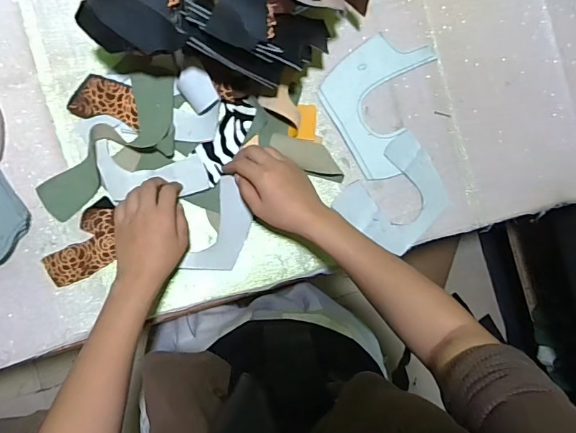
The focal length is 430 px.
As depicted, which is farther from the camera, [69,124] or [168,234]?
[69,124]

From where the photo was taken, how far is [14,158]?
525 millimetres

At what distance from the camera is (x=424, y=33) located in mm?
621

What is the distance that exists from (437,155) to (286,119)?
225mm

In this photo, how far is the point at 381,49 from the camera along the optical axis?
0.610 metres

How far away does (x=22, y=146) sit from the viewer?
0.527 meters

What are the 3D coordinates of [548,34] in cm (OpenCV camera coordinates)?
(38.4, -26.8, 63.7)

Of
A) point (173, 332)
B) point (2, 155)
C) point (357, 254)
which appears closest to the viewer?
point (357, 254)

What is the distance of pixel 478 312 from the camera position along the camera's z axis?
1365mm

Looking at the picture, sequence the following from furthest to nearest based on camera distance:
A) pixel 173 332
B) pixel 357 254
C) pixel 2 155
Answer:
1. pixel 173 332
2. pixel 2 155
3. pixel 357 254

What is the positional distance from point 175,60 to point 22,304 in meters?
0.358

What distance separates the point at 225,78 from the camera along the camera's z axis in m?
0.551

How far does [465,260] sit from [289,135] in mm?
1003

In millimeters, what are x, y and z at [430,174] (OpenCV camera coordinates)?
(201, -59, 609)

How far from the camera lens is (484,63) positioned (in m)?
0.632

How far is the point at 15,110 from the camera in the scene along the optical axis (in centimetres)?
52.9

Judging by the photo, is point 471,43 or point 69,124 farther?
point 471,43

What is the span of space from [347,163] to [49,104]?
1.279 ft

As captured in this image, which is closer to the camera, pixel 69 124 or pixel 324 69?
pixel 69 124

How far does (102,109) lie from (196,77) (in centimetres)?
12.6

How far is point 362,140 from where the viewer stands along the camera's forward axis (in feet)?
1.965

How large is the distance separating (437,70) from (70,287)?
1.893ft

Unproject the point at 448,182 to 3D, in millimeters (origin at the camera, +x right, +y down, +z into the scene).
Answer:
(230, -49, 617)
